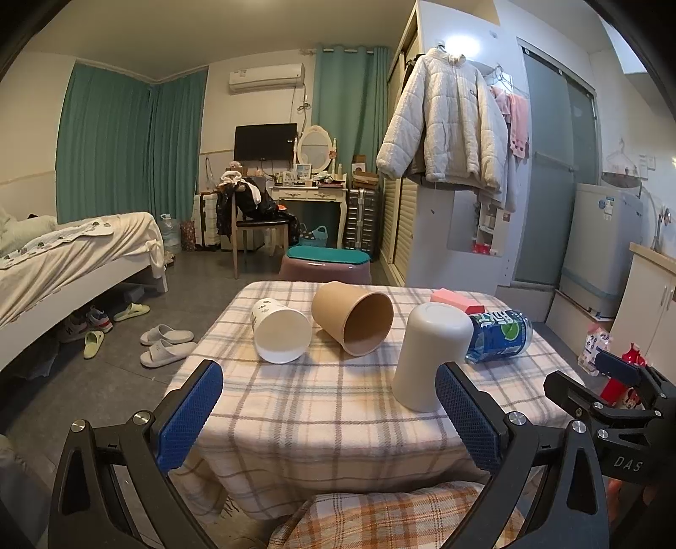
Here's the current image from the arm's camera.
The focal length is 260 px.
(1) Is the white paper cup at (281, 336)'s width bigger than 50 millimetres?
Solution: yes
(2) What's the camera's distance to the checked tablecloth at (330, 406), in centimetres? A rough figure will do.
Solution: Looks like 25 centimetres.
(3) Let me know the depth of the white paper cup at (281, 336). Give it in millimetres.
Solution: Close to 305 millimetres.
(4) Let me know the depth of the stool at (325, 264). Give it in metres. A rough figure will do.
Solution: Close to 0.88 metres.
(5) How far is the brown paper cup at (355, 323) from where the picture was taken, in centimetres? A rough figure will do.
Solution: The camera is 39 centimetres from the brown paper cup at (355, 323).
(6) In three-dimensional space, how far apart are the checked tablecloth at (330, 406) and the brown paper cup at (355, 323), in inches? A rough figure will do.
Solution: 6 inches
